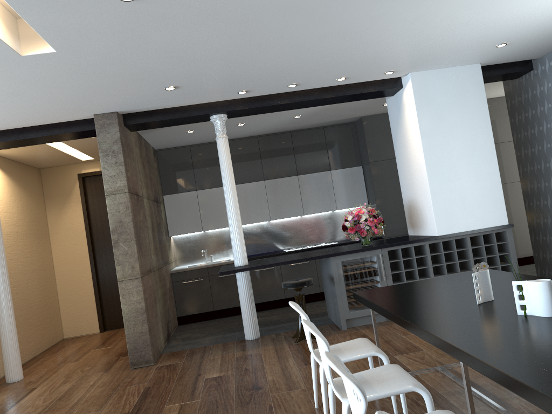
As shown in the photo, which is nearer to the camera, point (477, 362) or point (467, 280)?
point (477, 362)

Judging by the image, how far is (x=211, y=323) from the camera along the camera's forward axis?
298 inches

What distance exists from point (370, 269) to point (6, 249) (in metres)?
5.02

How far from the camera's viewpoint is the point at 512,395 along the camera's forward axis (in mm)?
3232

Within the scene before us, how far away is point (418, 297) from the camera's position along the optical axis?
333cm

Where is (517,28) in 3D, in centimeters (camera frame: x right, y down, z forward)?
(249, -184, 493)

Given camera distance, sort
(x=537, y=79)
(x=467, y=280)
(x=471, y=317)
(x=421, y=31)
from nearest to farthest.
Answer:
(x=471, y=317) < (x=467, y=280) < (x=421, y=31) < (x=537, y=79)

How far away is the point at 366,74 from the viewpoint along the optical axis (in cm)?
572

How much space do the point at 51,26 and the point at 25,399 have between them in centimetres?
379

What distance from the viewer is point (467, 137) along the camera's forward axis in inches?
236

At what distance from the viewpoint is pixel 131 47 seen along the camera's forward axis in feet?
12.7

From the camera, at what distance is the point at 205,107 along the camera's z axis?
6018 mm

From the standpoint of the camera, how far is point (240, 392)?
13.6 feet

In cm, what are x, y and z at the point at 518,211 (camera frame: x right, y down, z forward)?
(423, 8, 835)

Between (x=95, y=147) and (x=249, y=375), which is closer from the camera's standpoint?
(x=249, y=375)

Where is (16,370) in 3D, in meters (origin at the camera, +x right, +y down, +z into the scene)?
(-3.15, 1.99, 5.81)

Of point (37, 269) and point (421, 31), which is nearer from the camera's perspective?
point (421, 31)

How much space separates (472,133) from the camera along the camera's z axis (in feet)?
19.7

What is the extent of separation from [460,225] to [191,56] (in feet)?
12.5

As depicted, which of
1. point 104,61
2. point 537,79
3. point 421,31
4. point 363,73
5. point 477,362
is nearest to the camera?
point 477,362

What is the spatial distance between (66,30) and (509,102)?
6.13 m

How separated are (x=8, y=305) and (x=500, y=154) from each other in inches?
312

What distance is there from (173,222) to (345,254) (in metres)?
3.62
